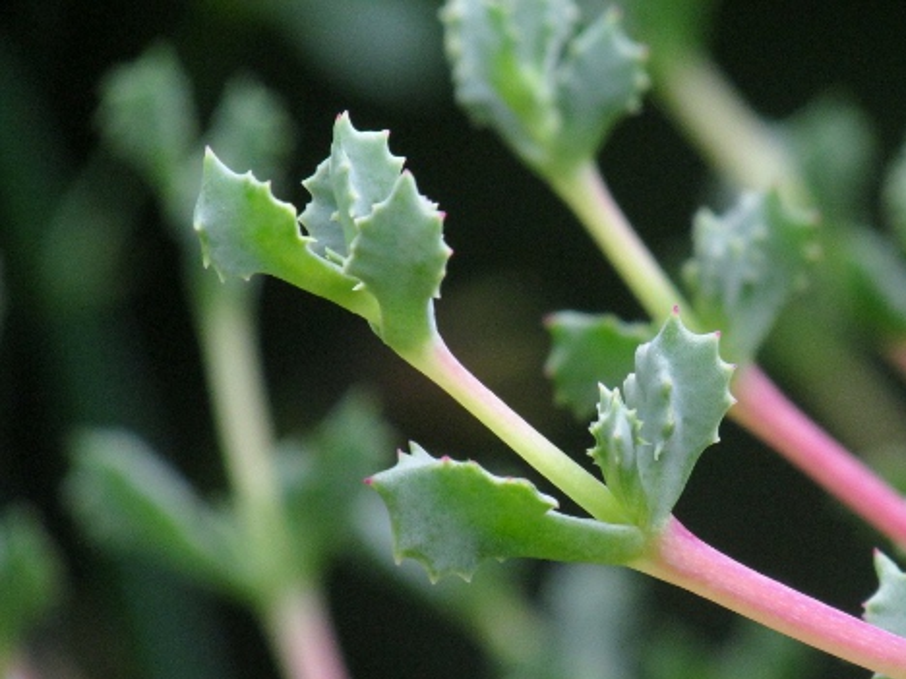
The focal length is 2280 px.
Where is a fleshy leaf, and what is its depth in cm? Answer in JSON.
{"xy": [486, 519], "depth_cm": 13.0}
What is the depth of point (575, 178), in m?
0.170
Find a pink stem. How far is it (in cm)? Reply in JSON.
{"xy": [831, 629], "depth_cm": 12.9}
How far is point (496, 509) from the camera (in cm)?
12.9
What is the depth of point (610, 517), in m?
0.131
